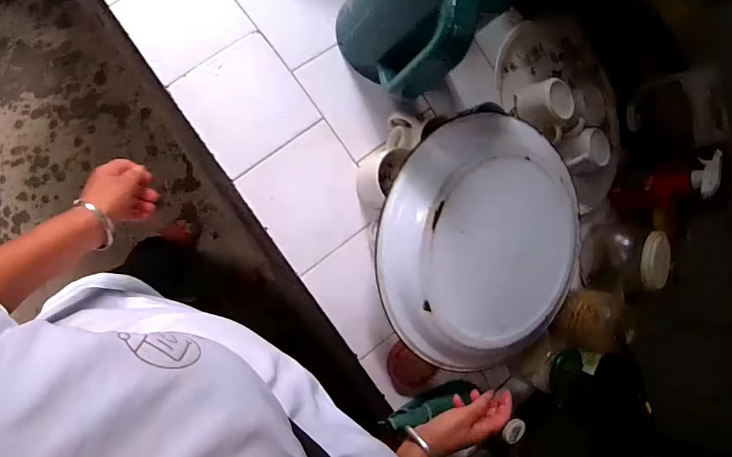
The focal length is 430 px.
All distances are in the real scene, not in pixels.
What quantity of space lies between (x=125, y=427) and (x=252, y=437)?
0.064 meters

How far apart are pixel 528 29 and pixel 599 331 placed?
0.520m

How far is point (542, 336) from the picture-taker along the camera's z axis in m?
0.621

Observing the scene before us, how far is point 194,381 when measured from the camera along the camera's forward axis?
18.3 centimetres

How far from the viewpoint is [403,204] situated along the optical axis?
498mm

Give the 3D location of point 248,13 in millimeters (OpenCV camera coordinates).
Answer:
(-148, -294, 518)

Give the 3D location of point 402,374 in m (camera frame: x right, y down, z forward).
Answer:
(0.061, 0.211, 0.603)

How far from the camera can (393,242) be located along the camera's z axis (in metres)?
0.501

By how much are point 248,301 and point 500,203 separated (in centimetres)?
93.8

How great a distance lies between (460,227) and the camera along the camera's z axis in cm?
50.4

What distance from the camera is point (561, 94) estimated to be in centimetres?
61.7

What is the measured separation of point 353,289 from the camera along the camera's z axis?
1.901 feet

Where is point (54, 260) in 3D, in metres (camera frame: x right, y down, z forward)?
(-0.279, 0.034, 0.316)

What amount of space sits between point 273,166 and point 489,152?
0.905 feet

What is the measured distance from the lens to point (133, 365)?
0.163 m

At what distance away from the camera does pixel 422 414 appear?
22.88 inches
